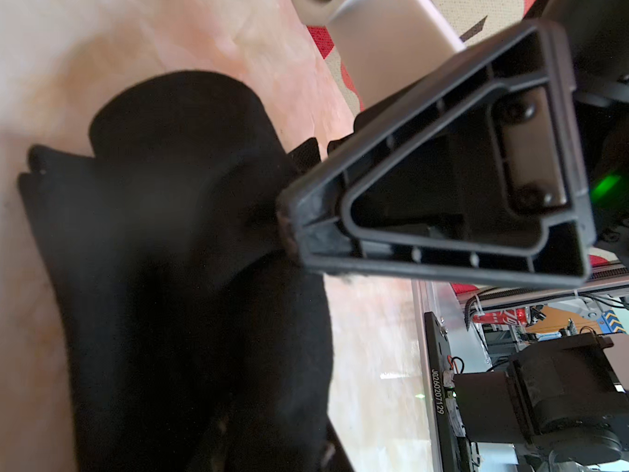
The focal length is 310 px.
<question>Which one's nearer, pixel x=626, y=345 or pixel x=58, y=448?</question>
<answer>pixel x=58, y=448</answer>
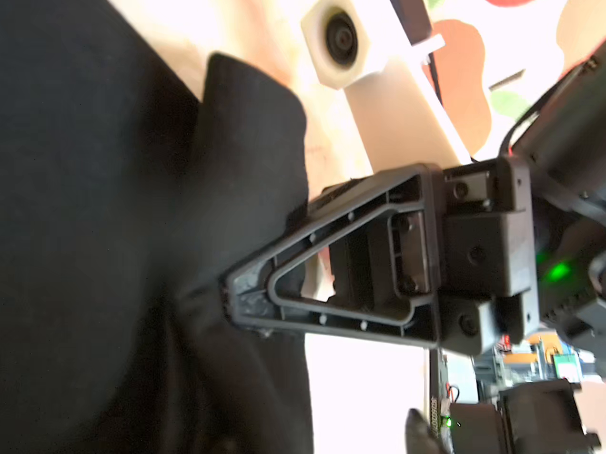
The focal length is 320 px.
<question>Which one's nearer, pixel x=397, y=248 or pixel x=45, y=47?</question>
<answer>pixel x=45, y=47</answer>
